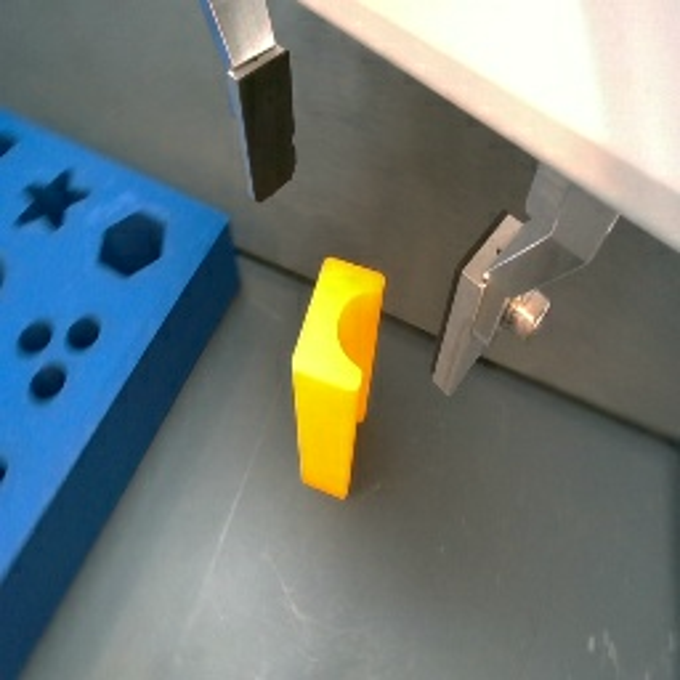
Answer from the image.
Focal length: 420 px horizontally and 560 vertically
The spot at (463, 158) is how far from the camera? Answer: Approx. 26.4 cm
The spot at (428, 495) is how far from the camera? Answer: Approx. 24.8 cm
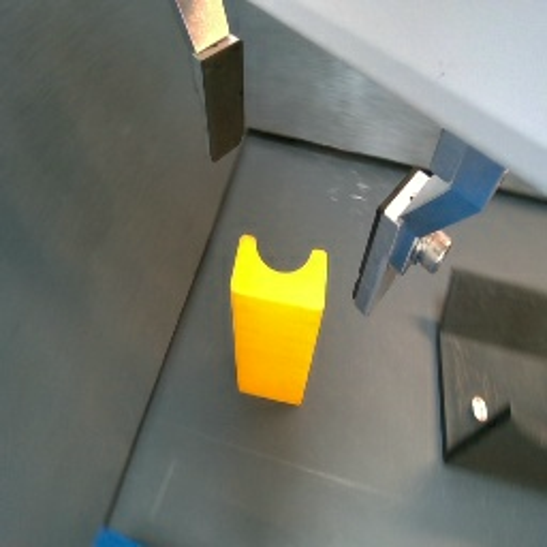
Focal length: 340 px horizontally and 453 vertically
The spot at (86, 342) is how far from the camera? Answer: Approx. 20.9 cm
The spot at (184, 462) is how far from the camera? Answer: Approx. 22.5 cm
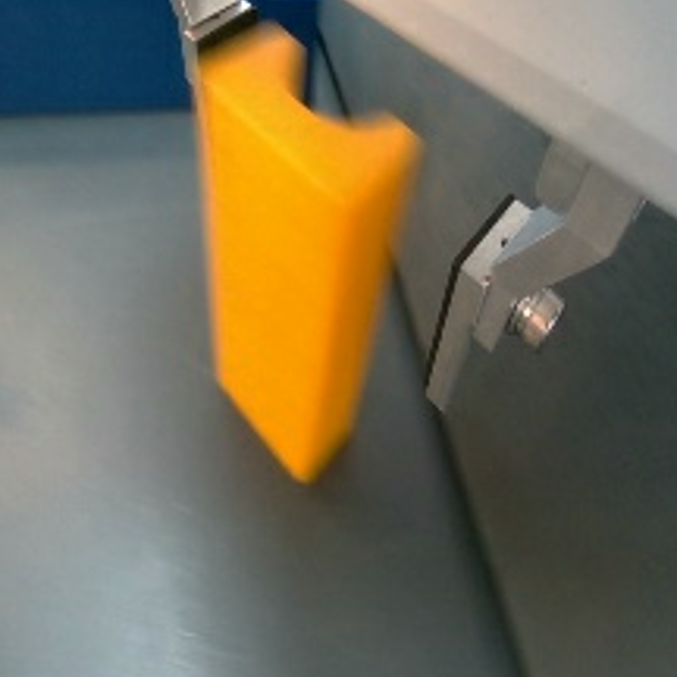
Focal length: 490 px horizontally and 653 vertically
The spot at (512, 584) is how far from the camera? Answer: Approx. 16.0 cm
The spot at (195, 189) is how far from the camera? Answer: Approx. 24.5 cm
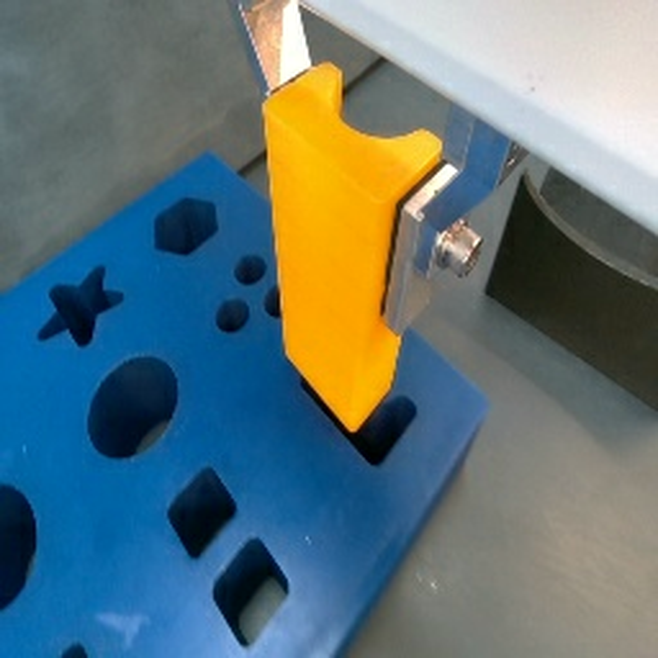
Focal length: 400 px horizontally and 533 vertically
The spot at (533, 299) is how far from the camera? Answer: Approx. 26.0 cm
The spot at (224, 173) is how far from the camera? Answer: Approx. 27.7 cm
